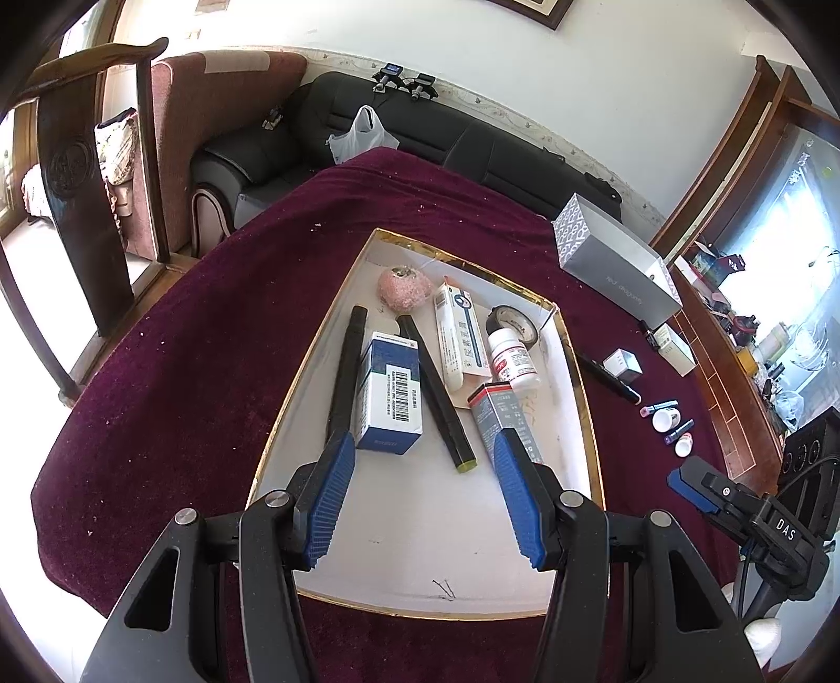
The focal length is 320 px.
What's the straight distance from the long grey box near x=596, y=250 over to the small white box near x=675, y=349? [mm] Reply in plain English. The long grey box near x=596, y=250 and the small white box near x=675, y=349 are 280 millimeters apart.
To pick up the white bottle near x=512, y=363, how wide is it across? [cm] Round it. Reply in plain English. Edge to edge, the white bottle near x=512, y=363 spans 3 centimeters.
